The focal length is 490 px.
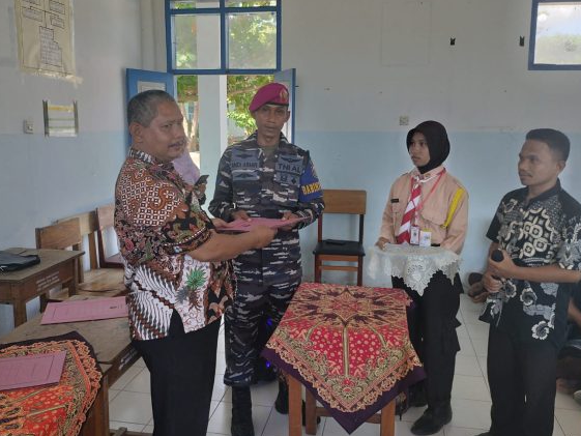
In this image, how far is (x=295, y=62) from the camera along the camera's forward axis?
4828mm

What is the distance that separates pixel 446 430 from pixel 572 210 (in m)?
1.38

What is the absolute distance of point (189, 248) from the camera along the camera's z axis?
1515mm

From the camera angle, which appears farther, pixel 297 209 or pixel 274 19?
pixel 274 19

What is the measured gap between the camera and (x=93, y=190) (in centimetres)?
418

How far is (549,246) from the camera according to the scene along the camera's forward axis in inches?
81.4

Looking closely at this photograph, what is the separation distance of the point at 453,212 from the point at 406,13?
2874 millimetres

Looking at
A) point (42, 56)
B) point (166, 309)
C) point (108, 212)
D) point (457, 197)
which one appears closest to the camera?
point (166, 309)

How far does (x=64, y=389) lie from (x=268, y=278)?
126cm

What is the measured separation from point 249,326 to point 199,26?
3.69 m

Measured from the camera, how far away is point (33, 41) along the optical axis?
10.9 ft

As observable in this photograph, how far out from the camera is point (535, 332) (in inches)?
84.0

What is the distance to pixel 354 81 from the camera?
478cm

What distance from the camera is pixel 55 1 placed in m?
3.53

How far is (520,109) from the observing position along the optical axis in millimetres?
4603

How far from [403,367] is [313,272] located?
3.35 metres

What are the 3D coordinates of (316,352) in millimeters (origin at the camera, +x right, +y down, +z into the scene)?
(98, 510, 1896)

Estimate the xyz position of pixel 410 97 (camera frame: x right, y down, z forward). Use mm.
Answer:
(1160, -1162, 4726)

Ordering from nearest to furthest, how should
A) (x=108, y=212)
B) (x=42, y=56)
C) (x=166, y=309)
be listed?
(x=166, y=309) → (x=42, y=56) → (x=108, y=212)

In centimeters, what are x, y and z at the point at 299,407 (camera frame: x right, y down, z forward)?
(4, 77, 204)

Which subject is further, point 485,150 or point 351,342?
point 485,150

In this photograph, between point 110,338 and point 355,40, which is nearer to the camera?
point 110,338

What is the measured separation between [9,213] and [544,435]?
129 inches
